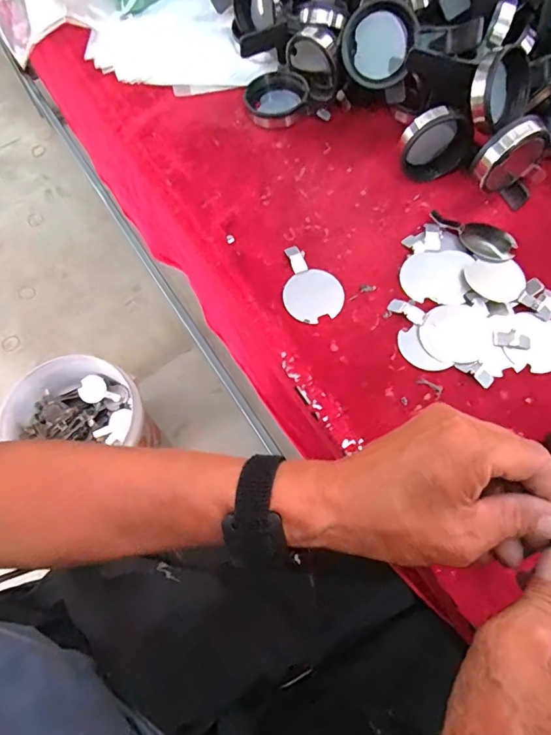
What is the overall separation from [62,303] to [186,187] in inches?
34.95

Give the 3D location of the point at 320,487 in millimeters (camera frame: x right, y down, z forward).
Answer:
(26, 69, 274)

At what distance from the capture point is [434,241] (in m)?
0.45

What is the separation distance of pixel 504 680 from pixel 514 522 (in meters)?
0.07

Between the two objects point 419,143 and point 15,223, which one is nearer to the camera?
point 419,143

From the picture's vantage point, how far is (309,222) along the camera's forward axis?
0.47 m

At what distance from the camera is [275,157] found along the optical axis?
511mm

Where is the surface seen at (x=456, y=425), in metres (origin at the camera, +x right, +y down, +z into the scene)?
(0.096, 0.031, 0.254)

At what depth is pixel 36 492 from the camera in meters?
0.28

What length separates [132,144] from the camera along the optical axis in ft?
1.71

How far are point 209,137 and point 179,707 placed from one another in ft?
1.76

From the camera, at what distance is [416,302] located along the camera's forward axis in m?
0.43

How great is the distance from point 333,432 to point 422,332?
0.12 meters

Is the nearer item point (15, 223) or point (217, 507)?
point (217, 507)

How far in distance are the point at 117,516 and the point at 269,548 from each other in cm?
9.4

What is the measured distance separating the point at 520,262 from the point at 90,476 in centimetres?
40.3

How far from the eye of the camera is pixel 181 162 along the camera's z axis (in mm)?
507

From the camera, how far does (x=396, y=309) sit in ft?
1.41

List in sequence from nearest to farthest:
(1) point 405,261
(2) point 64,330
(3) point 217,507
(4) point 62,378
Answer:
(3) point 217,507
(1) point 405,261
(4) point 62,378
(2) point 64,330

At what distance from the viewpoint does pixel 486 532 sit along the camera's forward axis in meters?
0.25

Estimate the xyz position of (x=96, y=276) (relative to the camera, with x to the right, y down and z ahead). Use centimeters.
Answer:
(-47.7, -24.3, 128.2)

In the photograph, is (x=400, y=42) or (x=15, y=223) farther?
(x=15, y=223)

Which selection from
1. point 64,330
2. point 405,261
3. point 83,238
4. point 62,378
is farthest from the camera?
point 83,238
